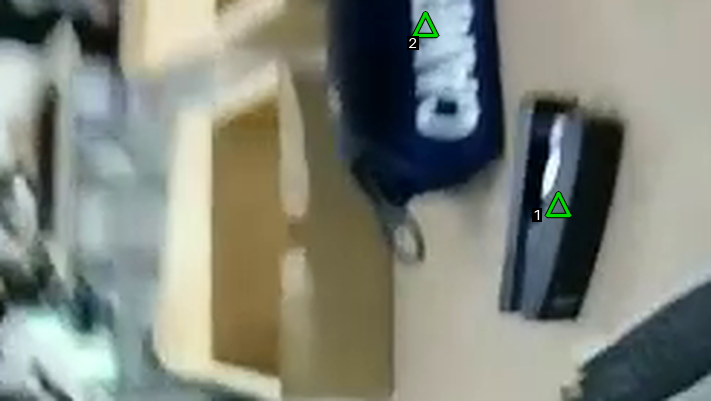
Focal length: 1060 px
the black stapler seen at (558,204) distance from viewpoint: 521 mm.
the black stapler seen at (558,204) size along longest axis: 113 mm.
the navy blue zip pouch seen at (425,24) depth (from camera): 620 mm.
